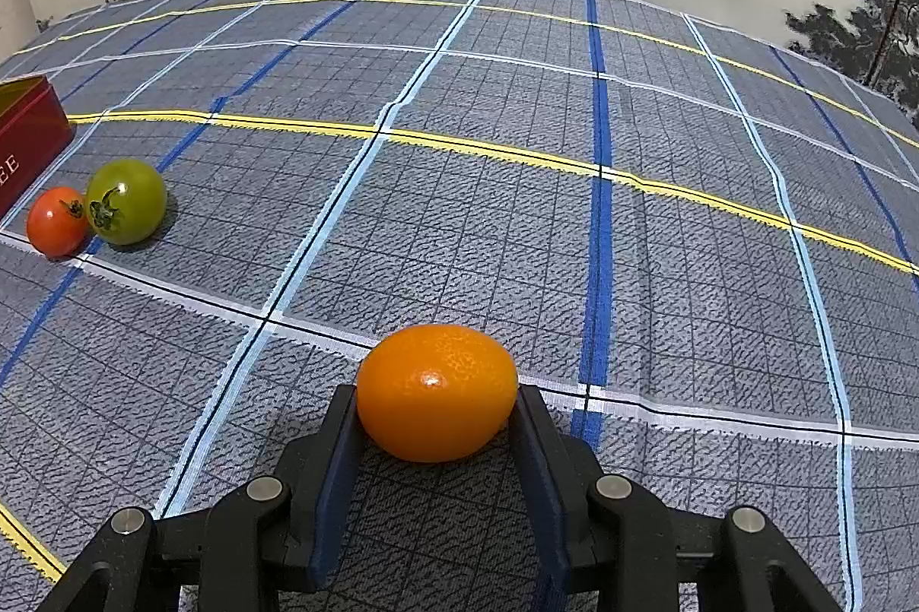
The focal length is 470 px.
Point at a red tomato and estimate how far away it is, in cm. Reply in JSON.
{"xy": [57, 223], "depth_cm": 15.3}
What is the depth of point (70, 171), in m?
0.21
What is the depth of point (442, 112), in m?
0.23
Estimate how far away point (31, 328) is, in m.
0.14
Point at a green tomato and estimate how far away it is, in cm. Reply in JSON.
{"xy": [127, 200], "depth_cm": 15.1}
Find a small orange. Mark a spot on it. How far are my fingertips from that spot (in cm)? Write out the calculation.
Where the fingertips would meet: at (436, 409), depth ≈ 12.9 cm
Small orange: at (437, 392), depth ≈ 9.9 cm
Forward = object depth - fingertip depth = 9.9 - 12.9 = -3.0 cm
Right of the fingertips ≈ 0.0 cm
Down from the fingertips ≈ -1.2 cm
Distance = sqrt(forward^2 + right^2 + down^2) = sqrt((-3.0)^2 + 0.0^2 + (-1.2)^2) = 3.2 cm
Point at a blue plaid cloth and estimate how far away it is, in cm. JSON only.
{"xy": [589, 191], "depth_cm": 18.6}
